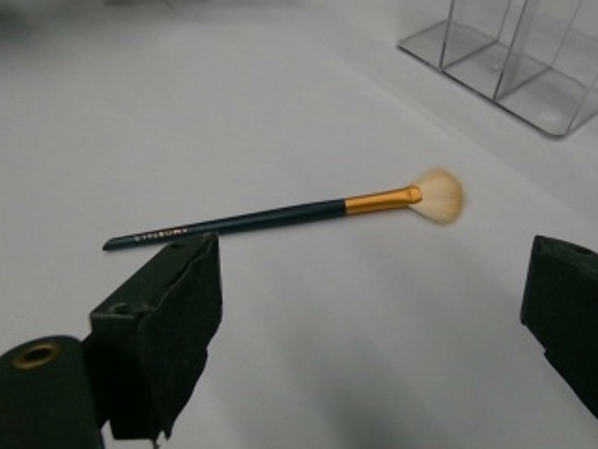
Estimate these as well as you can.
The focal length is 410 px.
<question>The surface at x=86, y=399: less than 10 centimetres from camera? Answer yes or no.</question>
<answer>Yes</answer>
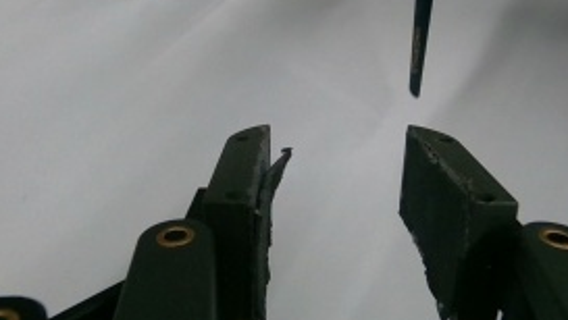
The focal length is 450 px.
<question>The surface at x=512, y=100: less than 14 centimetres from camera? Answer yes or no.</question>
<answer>No</answer>
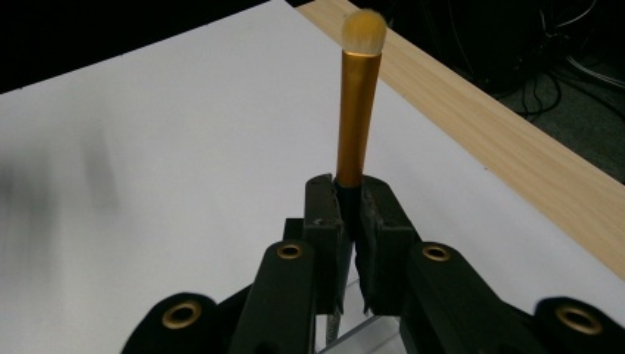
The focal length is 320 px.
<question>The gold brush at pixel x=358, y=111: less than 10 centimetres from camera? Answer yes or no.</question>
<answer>Yes</answer>
